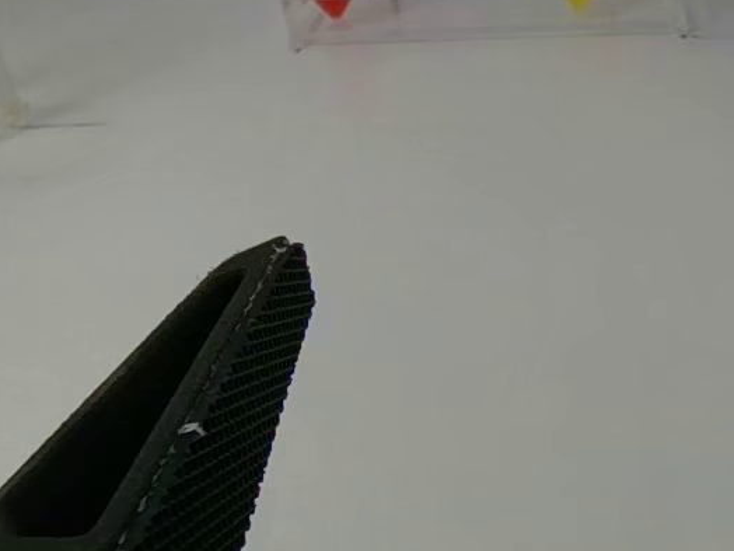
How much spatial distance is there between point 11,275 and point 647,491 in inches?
11.01

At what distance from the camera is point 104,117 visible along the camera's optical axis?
1.738 ft

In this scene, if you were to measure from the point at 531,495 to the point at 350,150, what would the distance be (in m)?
0.23

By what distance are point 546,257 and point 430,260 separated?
47 millimetres

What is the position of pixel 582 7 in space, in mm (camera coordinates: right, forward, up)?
(127, 532, 159)

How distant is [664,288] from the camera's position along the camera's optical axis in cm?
33.4

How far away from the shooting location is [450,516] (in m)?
0.27

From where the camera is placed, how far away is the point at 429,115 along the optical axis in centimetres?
47.6

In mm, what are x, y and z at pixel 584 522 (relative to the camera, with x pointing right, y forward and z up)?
(63, 256, -72)

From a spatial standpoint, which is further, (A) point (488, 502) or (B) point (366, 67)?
(B) point (366, 67)

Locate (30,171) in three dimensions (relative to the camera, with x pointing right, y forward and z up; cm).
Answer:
(-15.7, 49.0, 5.0)

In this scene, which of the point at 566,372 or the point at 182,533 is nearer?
the point at 182,533

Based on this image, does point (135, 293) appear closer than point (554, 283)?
No

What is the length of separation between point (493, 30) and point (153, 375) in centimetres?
48.0

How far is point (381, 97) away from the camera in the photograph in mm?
502

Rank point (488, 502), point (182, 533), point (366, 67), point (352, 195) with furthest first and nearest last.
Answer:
point (366, 67) → point (352, 195) → point (488, 502) → point (182, 533)

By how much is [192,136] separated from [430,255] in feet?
0.57

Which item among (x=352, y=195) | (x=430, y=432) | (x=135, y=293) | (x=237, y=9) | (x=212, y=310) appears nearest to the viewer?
(x=212, y=310)

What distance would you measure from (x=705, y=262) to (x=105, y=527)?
0.30m

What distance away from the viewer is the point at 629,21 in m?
0.53

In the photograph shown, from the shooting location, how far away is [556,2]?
533 mm

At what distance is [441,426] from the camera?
11.75 inches

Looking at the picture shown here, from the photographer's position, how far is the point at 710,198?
37.7 cm
